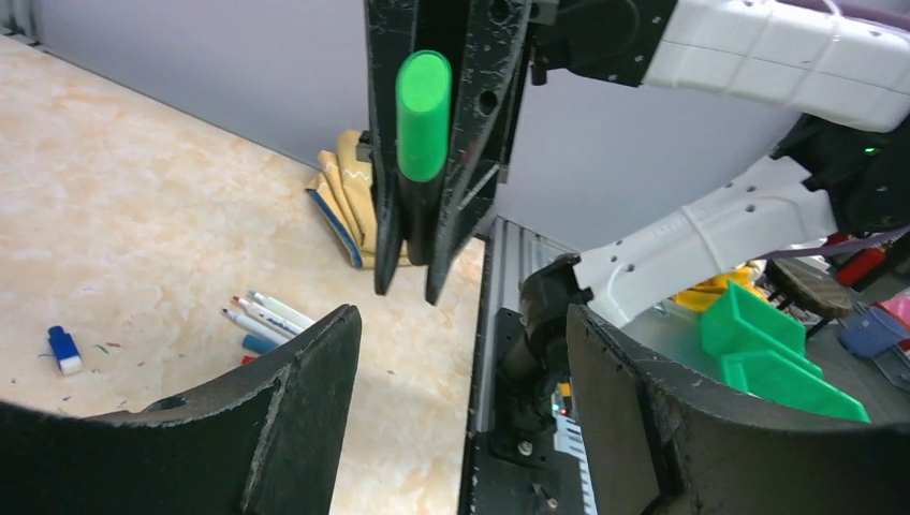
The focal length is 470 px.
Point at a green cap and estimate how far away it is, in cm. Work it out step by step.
Pixel: (425, 74)
Edge pixels: (423, 50), (423, 181)
Apparent size = 181 - 50 = 131 px
Physical size: about 4.1 cm
Distance from the camera = focal length * physical size / apparent size = 470 * 4.1 / 131 = 14.7 cm
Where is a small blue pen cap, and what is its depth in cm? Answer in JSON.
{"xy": [64, 349], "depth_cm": 33.9}
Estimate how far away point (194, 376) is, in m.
0.376
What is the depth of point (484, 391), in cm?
48.9
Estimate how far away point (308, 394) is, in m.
0.099
